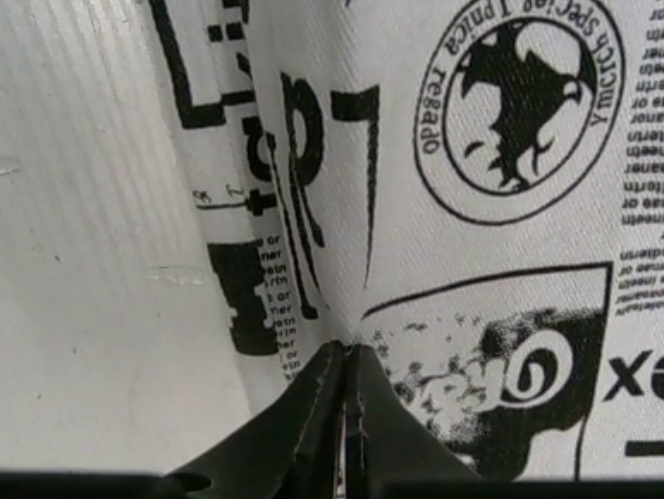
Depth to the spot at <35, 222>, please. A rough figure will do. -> 16 centimeters
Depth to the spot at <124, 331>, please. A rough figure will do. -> 17 centimeters
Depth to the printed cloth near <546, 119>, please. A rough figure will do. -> 13 centimeters
